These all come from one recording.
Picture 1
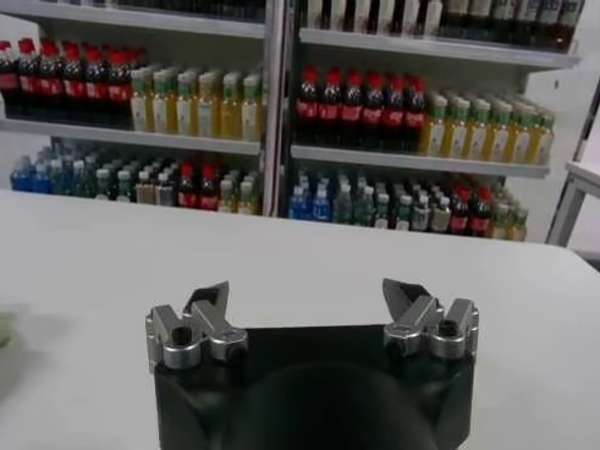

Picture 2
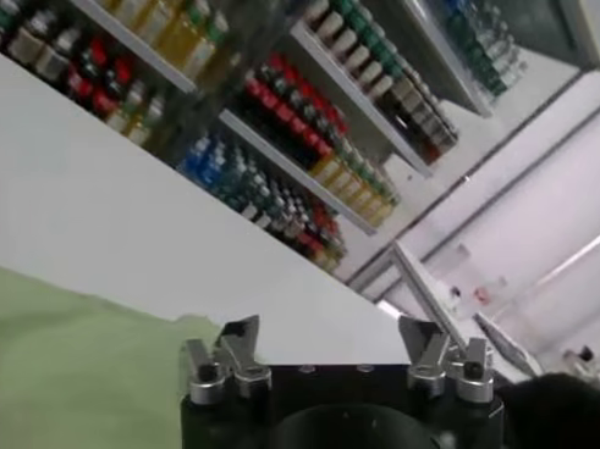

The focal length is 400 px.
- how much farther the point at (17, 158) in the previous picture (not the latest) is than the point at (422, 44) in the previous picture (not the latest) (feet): 0.7
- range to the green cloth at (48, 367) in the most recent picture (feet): 0.8
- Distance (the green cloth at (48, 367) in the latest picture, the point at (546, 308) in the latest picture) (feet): 12.2
